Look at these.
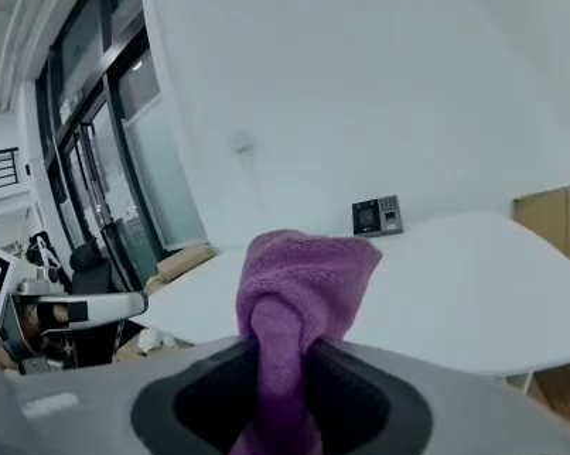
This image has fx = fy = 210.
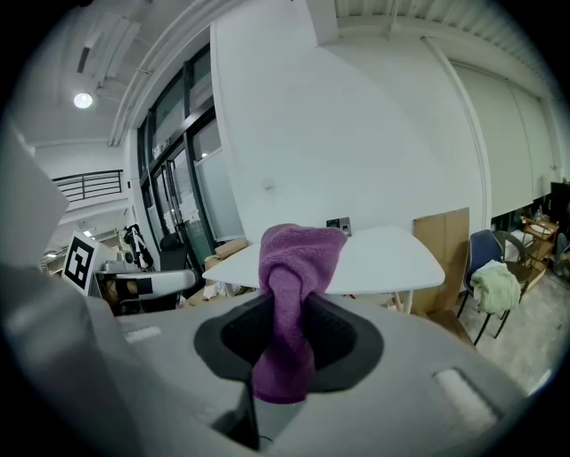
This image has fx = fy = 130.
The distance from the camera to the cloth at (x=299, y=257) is 10.6 cm.
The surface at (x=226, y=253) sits 110.6 cm from the camera.
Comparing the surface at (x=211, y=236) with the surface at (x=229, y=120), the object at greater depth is the surface at (x=211, y=236).
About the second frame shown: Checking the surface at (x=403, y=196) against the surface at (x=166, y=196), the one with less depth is the surface at (x=403, y=196).
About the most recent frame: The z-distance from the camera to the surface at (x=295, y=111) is 89.7 cm.
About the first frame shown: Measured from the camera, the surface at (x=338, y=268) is 11.2 cm away.
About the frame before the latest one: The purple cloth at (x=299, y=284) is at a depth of 10.5 cm.
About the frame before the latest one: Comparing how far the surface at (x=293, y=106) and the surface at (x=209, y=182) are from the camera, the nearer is the surface at (x=293, y=106).
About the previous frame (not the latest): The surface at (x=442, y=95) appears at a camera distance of 63.8 cm.
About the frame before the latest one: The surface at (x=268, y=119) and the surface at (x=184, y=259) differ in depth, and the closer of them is the surface at (x=268, y=119).
